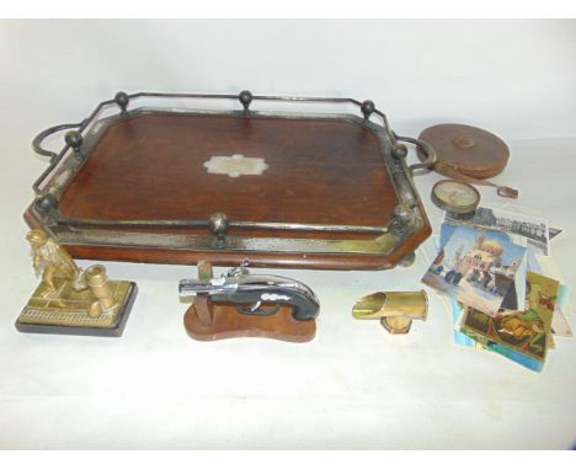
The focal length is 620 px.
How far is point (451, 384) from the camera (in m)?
0.67
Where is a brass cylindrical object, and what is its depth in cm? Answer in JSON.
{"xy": [392, 305], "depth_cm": 69.2}
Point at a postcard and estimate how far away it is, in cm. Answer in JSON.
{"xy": [475, 267], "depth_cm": 79.5}
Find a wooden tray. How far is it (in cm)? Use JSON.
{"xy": [235, 209], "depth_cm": 76.3}
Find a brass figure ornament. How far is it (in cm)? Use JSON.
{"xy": [73, 294], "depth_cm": 71.0}
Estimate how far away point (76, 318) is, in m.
0.69
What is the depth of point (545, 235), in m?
0.85
